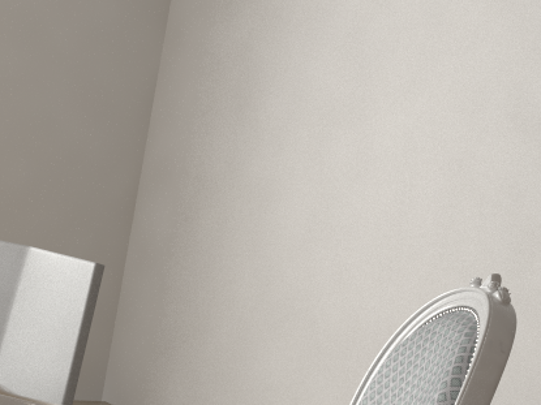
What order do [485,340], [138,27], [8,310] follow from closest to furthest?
[485,340], [8,310], [138,27]

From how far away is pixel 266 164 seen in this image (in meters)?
4.22

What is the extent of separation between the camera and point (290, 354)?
4.02 metres

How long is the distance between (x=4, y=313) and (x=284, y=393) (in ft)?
7.36

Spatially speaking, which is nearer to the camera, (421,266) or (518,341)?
(518,341)

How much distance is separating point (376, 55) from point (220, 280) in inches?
41.2

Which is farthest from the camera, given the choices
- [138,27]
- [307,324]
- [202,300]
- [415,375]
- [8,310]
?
[138,27]

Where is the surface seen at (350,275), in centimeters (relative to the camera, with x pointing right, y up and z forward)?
(26, -24, 386)

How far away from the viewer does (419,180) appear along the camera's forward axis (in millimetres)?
3700

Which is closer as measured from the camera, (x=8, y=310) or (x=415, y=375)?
(x=415, y=375)

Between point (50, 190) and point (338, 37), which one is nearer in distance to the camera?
point (338, 37)

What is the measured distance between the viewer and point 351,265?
386 centimetres

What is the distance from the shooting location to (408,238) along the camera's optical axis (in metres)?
3.70

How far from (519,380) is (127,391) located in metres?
1.84

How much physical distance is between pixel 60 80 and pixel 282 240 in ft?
3.65

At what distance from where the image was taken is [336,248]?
12.9ft

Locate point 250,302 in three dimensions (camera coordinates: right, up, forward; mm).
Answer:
(-72, -360, 4191)

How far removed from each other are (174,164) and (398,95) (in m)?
1.16

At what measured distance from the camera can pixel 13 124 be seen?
171 inches

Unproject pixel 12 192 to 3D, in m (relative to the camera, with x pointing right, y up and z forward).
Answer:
(-0.99, 0.04, 4.37)

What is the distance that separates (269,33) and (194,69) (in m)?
0.43

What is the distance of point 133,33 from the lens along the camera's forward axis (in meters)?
4.67

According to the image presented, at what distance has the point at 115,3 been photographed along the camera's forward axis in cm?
460
